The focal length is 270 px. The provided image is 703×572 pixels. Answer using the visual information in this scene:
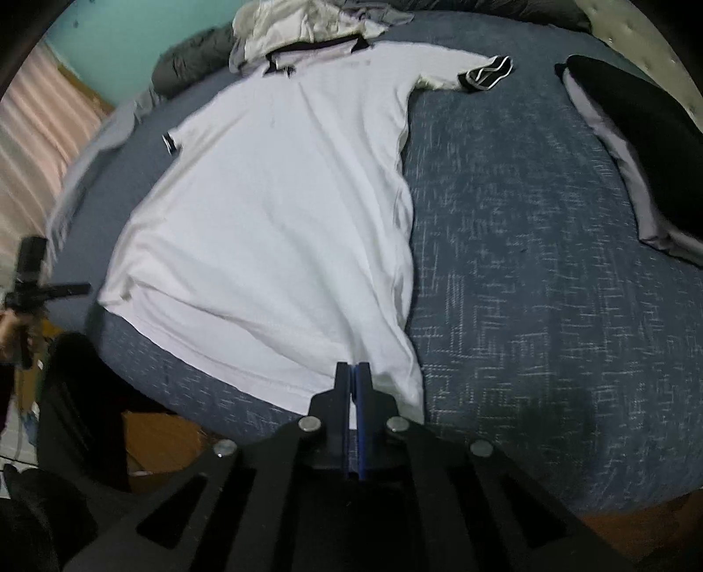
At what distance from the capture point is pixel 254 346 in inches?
6.65

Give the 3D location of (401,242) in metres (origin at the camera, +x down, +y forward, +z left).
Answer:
(-0.036, 0.163, -0.032)

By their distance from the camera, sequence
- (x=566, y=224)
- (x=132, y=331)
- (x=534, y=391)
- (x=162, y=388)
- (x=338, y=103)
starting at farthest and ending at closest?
1. (x=338, y=103)
2. (x=132, y=331)
3. (x=162, y=388)
4. (x=566, y=224)
5. (x=534, y=391)

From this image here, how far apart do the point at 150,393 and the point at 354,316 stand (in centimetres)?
20.9

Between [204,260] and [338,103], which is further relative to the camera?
[338,103]

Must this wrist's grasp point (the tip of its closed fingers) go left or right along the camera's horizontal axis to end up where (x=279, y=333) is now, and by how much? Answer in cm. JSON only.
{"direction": "left", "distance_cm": 4.5}

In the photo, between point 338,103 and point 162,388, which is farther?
point 338,103

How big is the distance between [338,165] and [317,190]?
1.30 inches

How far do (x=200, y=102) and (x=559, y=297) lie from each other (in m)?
0.850

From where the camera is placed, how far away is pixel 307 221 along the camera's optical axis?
19.9cm

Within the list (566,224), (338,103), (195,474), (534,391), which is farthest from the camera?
(338,103)

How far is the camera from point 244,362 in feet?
0.548

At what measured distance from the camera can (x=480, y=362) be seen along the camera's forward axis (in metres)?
0.123

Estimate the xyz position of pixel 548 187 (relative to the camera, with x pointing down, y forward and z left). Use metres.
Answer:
(-0.084, 0.150, -0.148)

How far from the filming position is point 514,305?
128 mm

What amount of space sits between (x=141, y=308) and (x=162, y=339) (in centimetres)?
6.2

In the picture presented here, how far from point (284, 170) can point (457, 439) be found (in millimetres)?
258

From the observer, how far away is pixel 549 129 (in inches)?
6.87

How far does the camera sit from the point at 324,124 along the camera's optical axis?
0.850 feet

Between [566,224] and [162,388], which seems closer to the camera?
[566,224]

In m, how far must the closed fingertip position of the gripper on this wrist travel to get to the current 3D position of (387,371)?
0.019

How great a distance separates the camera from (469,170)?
0.179m

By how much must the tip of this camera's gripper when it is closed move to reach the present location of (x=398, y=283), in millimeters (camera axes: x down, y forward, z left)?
(-46, 21, -26)

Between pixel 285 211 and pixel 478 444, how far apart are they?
8.15 inches

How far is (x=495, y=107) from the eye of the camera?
212 millimetres

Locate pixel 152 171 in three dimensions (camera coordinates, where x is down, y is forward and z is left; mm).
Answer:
(-259, 391, 398)

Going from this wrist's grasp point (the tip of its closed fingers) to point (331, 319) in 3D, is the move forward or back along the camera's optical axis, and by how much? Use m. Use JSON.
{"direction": "forward", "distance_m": 0.029}
